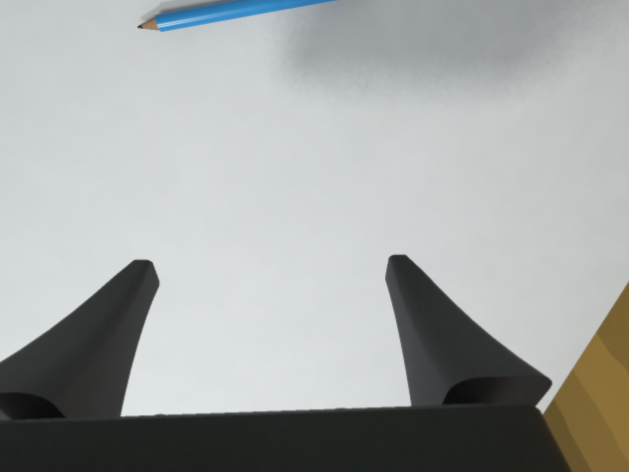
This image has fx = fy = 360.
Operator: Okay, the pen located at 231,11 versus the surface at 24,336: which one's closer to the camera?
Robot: The pen located at 231,11.
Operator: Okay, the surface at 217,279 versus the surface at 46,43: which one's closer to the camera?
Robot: The surface at 46,43.
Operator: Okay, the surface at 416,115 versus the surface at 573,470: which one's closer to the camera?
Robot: The surface at 416,115.
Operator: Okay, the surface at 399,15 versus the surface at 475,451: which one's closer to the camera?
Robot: The surface at 475,451.
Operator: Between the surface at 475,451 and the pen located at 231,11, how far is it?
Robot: 20 cm.
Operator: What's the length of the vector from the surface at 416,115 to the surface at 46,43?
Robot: 21 cm.
